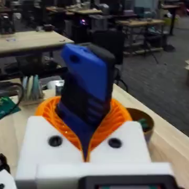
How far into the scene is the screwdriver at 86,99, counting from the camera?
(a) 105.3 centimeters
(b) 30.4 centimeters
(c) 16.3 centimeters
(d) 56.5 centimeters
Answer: c
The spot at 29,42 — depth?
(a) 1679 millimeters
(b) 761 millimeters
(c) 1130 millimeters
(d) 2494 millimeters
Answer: d
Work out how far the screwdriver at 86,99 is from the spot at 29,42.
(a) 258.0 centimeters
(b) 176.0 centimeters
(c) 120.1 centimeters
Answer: a
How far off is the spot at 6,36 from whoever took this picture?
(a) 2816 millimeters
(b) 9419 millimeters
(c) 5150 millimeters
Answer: a
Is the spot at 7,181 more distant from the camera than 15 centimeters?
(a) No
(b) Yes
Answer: b
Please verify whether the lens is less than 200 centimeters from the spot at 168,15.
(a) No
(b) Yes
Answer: a
